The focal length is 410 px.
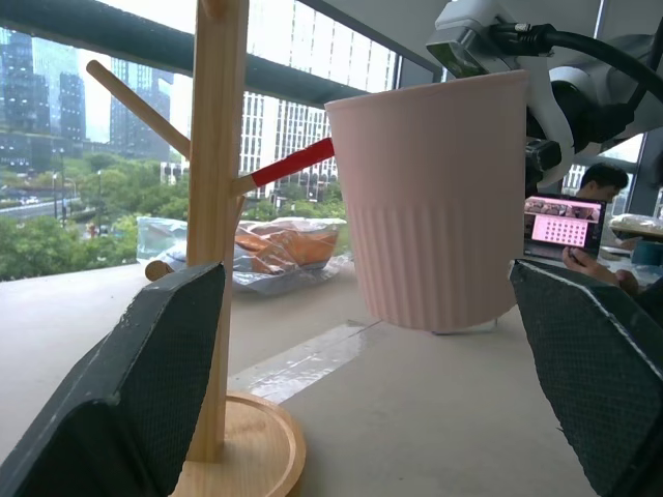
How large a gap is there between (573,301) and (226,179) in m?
0.16

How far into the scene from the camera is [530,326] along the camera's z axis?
89mm

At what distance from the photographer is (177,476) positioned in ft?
0.23

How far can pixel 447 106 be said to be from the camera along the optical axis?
0.15 m

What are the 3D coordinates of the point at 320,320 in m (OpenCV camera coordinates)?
(-0.013, 0.081, 0.470)

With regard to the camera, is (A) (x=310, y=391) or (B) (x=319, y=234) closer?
(A) (x=310, y=391)

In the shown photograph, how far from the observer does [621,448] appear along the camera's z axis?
0.06 metres

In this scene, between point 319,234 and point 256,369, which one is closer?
point 256,369

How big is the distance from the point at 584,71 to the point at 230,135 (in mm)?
252

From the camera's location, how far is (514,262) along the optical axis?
97 millimetres

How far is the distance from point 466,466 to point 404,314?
0.403 feet

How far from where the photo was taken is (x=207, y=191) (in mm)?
199

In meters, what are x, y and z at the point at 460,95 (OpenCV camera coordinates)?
(0.047, -0.057, 0.150)

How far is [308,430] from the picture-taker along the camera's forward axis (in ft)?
0.86

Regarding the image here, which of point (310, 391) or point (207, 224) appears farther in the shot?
point (310, 391)

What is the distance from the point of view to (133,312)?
0.07m

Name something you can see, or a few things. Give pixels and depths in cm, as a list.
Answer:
- red-tipped peg (293, 164): 20.5 cm

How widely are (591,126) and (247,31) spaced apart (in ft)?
0.78
